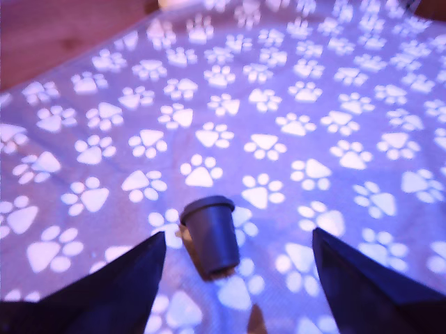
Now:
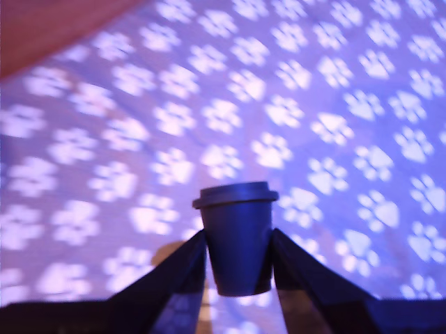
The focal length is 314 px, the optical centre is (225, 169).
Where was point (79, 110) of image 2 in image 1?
out of view
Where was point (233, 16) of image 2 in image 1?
[166, 63]
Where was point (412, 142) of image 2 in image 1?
[348, 152]
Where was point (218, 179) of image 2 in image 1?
[136, 203]
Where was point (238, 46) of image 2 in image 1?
[170, 85]
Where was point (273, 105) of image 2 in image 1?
[203, 130]
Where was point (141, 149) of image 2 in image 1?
[50, 181]
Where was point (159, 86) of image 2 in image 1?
[82, 122]
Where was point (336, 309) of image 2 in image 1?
on the gripper
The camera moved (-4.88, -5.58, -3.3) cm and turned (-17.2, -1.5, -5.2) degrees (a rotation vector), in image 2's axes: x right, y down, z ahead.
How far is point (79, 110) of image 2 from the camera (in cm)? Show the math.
Match in image 1: out of view, so can't triangulate
Depth by eye ≈ 27.0 cm
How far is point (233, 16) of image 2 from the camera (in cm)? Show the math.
Match in image 1: (166, 63)
Lens distortion: small
Corrected for the turn = (166, 63) rotated by (17.2, 1.5, 5.2) degrees = (181, -63)
Shift in y = -63 − 16 = -79 px
Pixels from centre = -63 − 169 = -232 px
Depth = (focal length × move down − pixels from centre × move ahead) ÷ shift = (314 × (-5.58) − (-232) × (-3.3)) ÷ (-79) = (-1752.12 − 765.6) ÷ (-79) = -2517.72 ÷ (-79) = 31.9 cm
